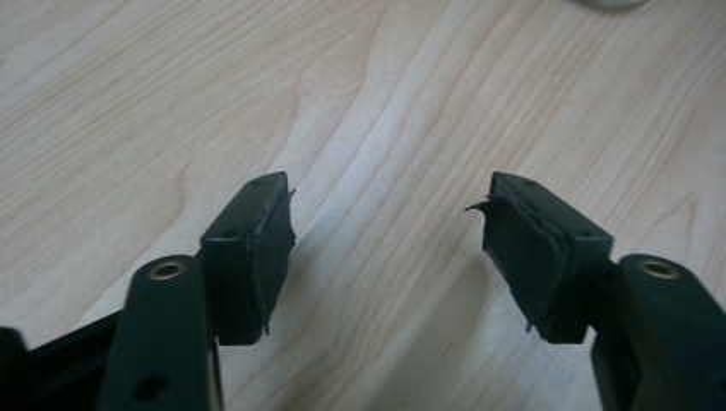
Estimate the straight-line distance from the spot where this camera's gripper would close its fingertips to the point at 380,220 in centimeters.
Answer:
0.5

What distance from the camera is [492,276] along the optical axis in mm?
106

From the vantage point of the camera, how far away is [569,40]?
0.504ft

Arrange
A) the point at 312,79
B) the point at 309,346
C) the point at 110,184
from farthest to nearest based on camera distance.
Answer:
the point at 312,79 → the point at 110,184 → the point at 309,346

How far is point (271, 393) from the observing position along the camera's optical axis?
9.2 cm

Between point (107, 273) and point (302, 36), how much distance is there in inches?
4.38

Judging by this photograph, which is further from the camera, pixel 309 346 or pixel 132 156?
pixel 132 156

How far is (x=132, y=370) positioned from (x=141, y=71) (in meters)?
0.136

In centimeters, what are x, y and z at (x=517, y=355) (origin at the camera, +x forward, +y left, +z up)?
(9.6, -4.1, -3.9)

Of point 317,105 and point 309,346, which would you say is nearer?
point 309,346

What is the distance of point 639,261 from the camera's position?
0.157ft

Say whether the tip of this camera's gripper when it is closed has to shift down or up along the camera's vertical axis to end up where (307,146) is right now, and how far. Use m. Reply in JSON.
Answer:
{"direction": "up", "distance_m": 0.027}

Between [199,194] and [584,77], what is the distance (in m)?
0.149

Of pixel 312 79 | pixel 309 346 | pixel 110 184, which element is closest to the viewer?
pixel 309 346

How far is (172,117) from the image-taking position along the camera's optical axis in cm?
13.1

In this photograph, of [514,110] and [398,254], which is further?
[514,110]

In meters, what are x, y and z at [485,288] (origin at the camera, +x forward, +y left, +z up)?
(0.104, -0.035, -0.024)

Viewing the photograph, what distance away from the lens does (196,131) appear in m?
0.129

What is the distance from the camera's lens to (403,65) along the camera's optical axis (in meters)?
0.145

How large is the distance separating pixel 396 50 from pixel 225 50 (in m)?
0.069

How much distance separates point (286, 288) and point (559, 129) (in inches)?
4.26

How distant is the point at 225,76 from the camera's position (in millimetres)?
141

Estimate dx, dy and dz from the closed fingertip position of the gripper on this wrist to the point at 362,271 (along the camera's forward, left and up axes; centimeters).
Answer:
(-0.6, 1.0, -1.2)

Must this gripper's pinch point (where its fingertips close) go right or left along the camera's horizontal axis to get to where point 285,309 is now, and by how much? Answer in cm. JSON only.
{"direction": "left", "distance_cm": 3.2}

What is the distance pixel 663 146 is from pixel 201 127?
0.533ft

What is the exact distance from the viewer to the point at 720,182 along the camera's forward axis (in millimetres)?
122

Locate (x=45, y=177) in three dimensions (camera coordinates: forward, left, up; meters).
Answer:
(0.119, 0.102, 0.009)
